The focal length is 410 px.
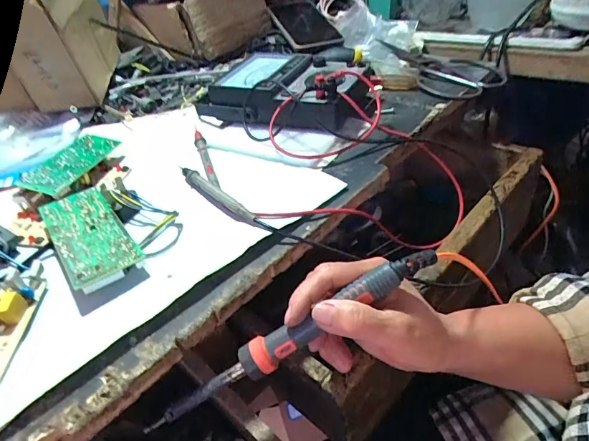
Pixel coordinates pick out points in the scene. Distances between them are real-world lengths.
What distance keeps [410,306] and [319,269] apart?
0.223 ft

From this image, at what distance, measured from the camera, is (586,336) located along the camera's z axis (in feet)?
0.99

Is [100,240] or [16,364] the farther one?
[100,240]

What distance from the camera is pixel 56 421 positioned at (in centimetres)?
23.9

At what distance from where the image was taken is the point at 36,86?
52.7cm

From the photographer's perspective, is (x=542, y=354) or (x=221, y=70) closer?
(x=542, y=354)

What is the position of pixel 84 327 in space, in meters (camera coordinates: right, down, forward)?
(-0.150, 0.077, 0.286)

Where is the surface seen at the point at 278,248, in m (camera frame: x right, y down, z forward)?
(-0.013, 0.022, 0.327)

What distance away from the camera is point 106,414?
24.8 centimetres

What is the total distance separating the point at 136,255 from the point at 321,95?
236mm

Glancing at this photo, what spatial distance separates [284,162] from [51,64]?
33.4 centimetres

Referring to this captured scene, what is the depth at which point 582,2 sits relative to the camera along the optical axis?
1.747 feet

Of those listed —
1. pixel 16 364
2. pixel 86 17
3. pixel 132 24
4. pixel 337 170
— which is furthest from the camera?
pixel 132 24

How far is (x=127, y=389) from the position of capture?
0.26m

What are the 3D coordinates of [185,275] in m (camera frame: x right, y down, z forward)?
(-0.084, 0.043, 0.308)

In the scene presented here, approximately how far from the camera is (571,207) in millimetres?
660

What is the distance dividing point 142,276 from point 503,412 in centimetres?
40.7

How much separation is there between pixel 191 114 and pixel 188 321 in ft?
0.97

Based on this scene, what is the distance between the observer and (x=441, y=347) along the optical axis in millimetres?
278

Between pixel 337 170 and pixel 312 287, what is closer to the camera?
pixel 312 287

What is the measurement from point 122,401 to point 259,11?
21.07 inches

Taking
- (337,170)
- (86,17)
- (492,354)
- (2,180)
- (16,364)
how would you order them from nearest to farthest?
(16,364) < (492,354) < (337,170) < (2,180) < (86,17)

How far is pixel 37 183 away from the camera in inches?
15.60
